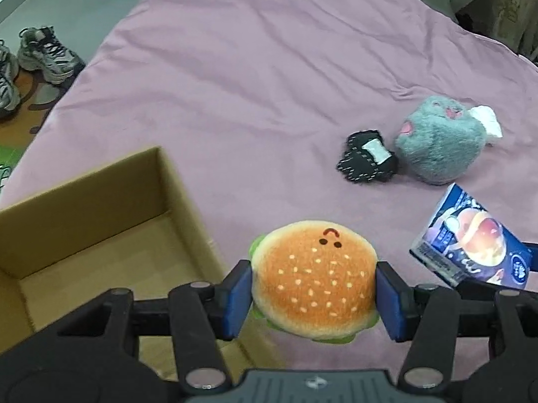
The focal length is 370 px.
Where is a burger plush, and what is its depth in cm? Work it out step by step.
Location: (314, 282)
Edges: (313, 220), (315, 341)
Size in the image = √((315 − 313)² + (341 − 220)²) = 121 px
Physical size ≈ 4.7 cm
Distance = focal length × physical size ÷ size in the image = 370 × 4.7 ÷ 121 = 14.4 cm
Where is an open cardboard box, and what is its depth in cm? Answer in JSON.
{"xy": [84, 227], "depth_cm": 22.3}
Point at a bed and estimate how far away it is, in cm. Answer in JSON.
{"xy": [229, 88], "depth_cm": 37.1}
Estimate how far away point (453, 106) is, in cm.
37.6
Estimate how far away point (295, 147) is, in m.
0.36
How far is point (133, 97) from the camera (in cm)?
33.2
